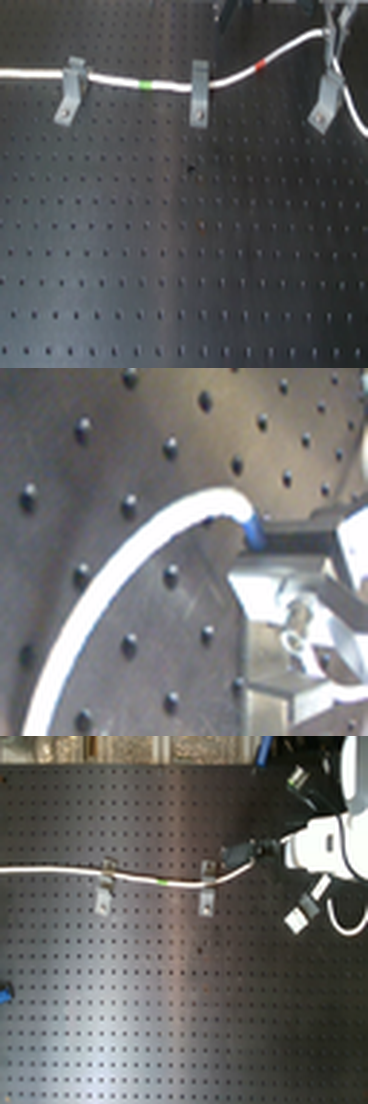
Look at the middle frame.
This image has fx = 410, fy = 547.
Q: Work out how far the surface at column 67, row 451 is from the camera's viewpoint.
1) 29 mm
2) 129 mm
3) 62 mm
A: 2
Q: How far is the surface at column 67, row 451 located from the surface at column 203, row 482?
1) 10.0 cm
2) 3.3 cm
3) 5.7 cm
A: 3
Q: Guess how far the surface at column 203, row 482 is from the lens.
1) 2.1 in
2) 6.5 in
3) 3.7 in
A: 2
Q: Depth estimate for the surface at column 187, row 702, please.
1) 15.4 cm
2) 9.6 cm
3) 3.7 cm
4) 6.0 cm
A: 1
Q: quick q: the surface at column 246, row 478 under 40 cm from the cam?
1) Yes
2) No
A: 1
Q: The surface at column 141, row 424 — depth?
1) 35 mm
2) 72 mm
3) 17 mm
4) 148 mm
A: 4
